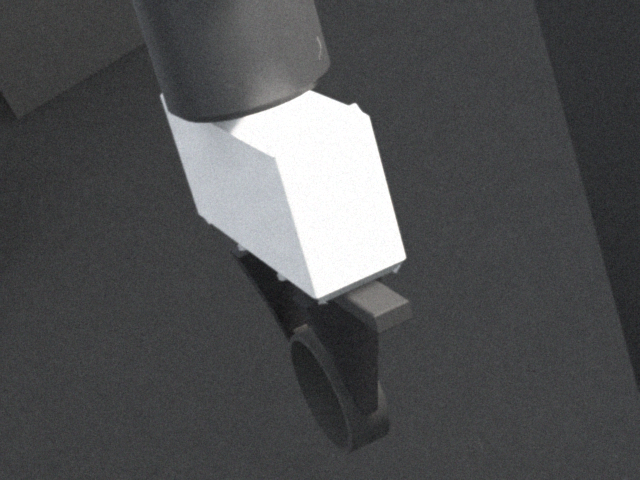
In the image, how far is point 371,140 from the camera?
14.42 inches

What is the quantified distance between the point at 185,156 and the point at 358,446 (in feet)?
0.366

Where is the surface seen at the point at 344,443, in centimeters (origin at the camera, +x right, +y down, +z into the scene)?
(0.8, 6.8, 44.6)

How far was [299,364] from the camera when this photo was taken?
0.457m

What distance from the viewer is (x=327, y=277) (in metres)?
0.372

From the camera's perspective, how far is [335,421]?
456 millimetres

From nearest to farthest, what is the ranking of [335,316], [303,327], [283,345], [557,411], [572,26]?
[335,316], [303,327], [572,26], [557,411], [283,345]

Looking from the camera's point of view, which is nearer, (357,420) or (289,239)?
(289,239)

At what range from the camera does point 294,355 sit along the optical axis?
0.453m

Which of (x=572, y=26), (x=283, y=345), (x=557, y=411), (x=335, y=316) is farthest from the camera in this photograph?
(x=283, y=345)

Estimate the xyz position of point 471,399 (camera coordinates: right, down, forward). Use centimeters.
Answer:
(20.2, 21.3, 177.5)

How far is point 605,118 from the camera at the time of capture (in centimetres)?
70.7

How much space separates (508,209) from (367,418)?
1.632 metres

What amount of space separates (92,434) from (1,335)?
34.2cm

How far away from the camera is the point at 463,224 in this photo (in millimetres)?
2039

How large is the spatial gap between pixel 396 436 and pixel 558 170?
0.540 metres

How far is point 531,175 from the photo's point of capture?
81.54 inches

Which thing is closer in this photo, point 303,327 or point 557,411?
point 303,327

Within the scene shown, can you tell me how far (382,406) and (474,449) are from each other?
131.5cm

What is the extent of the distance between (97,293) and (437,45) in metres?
0.764

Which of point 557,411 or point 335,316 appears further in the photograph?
point 557,411

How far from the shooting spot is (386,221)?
0.375m

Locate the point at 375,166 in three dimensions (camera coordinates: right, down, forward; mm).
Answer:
(15, -20, 369)
